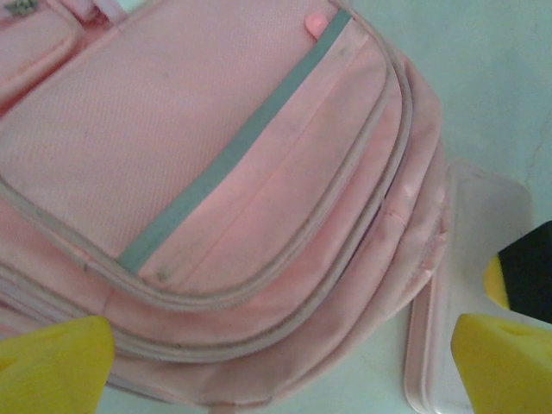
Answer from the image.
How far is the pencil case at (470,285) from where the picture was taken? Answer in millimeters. 259 millimeters.
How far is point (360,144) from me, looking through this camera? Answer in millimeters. Looks like 179 millimeters.
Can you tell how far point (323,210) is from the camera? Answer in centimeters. Estimated at 16.8 centimeters.
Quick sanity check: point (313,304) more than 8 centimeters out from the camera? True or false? True.
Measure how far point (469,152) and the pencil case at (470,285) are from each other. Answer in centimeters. It's about 14.1 centimeters.
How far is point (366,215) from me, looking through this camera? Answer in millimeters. Roughly 187 millimeters.
